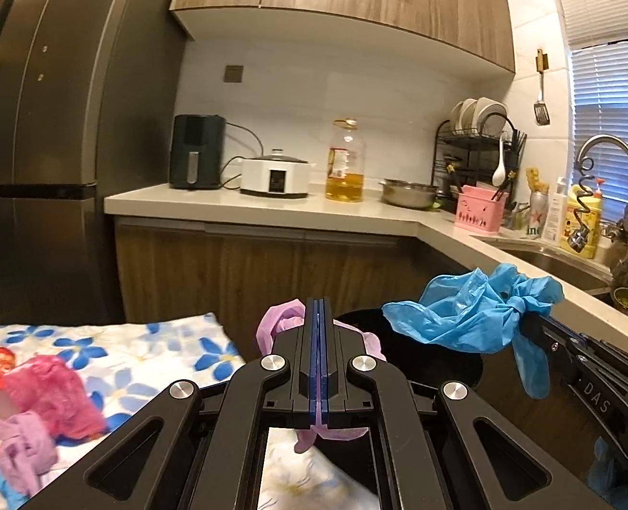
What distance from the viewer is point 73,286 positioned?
2.225 feet

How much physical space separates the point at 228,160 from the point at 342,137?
521mm

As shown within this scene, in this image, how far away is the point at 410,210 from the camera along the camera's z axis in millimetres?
1133

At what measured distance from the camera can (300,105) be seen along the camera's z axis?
122.0cm

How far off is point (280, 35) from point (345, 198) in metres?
0.815

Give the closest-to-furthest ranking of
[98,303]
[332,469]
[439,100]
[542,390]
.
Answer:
[542,390] → [332,469] → [98,303] → [439,100]

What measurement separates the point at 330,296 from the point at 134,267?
0.639 meters

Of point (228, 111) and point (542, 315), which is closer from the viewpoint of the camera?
point (542, 315)

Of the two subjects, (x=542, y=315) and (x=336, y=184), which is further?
(x=336, y=184)

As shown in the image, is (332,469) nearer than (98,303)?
Yes

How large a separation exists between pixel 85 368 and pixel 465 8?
167.3cm

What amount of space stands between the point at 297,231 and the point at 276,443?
2.054 ft

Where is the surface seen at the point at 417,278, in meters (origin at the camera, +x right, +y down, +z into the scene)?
(0.319, 0.075, 0.860)

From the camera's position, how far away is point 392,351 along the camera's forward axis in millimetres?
463

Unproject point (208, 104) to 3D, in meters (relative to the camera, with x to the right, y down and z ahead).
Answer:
(-0.499, -0.692, 1.167)

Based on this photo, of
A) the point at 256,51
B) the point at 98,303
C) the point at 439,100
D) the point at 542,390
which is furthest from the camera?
the point at 439,100

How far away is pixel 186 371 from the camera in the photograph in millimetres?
368

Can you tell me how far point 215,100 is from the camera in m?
1.166

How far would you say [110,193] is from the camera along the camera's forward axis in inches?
29.65

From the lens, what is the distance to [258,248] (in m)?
0.836

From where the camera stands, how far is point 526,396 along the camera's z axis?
1.220 ft

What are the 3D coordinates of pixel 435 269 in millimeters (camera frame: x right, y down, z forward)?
(339, 44, 771)

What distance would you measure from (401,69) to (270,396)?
1.547m
